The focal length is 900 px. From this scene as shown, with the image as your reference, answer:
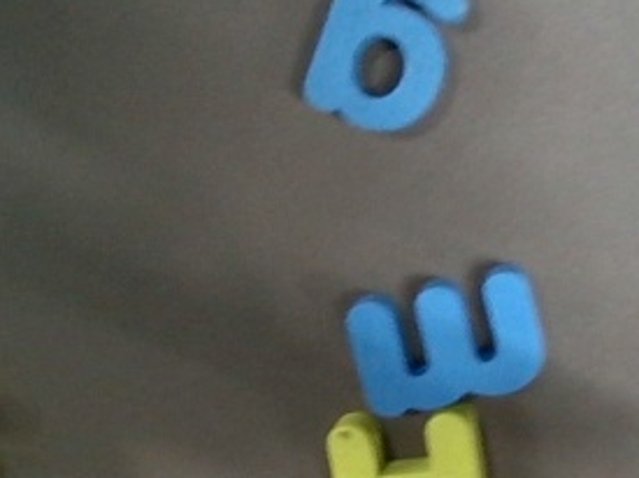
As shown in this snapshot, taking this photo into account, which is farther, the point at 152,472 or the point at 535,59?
the point at 152,472

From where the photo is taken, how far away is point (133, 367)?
0.20 m

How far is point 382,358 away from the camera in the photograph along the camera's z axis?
0.587 feet

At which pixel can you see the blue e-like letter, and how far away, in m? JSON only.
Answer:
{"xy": [444, 335], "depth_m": 0.175}

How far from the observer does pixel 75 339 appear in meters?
0.20

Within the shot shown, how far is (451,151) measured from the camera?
17.5 cm

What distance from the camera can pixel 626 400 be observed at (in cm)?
17.5

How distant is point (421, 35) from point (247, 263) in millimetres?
59

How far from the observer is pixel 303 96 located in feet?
0.59

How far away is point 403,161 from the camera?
178 mm

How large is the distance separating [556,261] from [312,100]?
0.186 ft

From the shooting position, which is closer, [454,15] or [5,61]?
[454,15]

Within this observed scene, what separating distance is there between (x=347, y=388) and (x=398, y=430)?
0.045 feet

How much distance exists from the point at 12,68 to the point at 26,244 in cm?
3.6

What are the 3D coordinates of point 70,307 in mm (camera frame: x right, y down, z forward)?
(-51, 14, 200)

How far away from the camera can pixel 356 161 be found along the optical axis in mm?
180

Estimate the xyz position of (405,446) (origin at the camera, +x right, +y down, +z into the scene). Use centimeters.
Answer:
(1.8, 4.3, 18.7)
